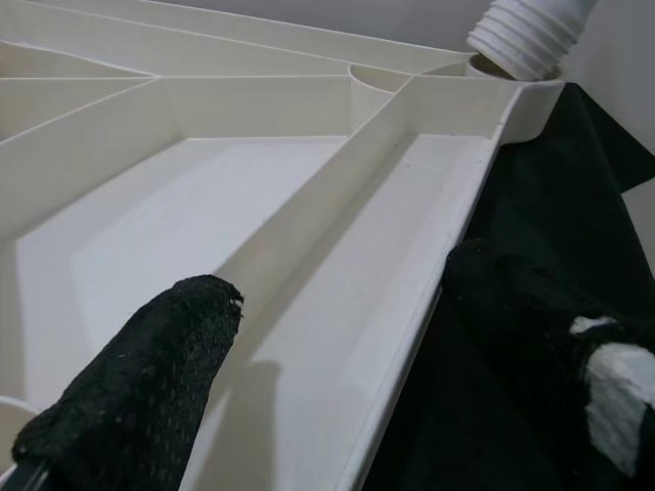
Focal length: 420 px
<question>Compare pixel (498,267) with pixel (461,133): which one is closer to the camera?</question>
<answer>pixel (498,267)</answer>
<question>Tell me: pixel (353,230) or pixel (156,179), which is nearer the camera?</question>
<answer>pixel (353,230)</answer>
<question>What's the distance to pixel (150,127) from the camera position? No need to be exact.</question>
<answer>approx. 234 millimeters</answer>
